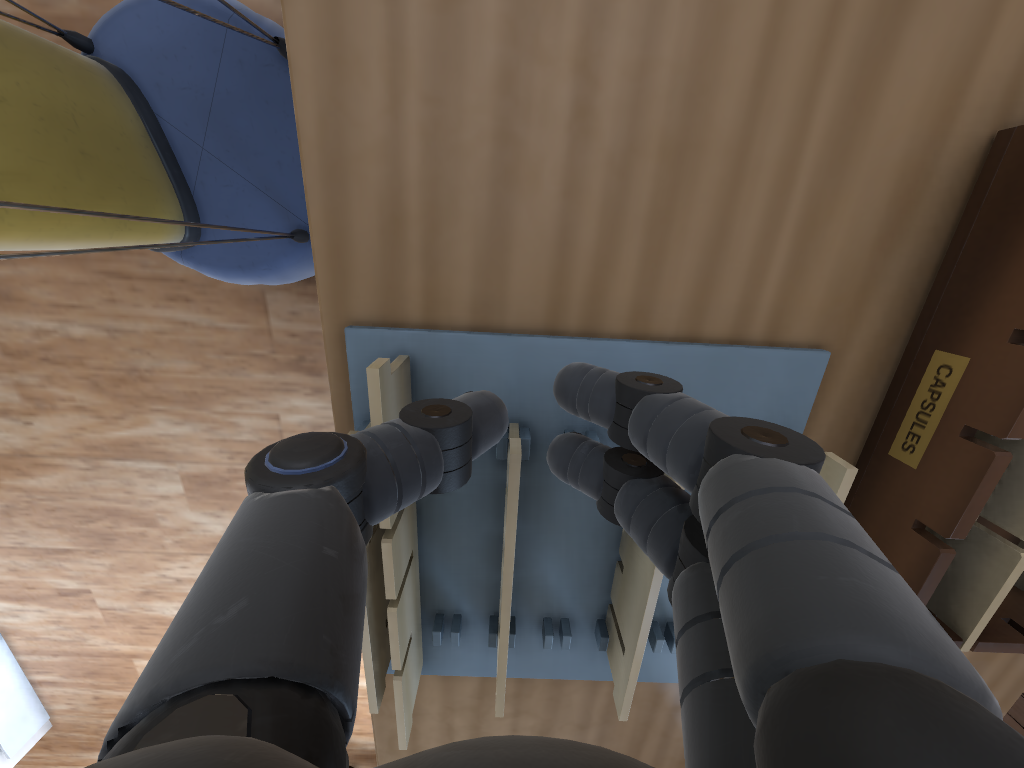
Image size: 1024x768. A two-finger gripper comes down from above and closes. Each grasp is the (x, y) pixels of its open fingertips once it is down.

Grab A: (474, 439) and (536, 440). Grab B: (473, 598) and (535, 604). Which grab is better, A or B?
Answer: B

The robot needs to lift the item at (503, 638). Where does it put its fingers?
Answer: [[487, 565], [526, 566]]

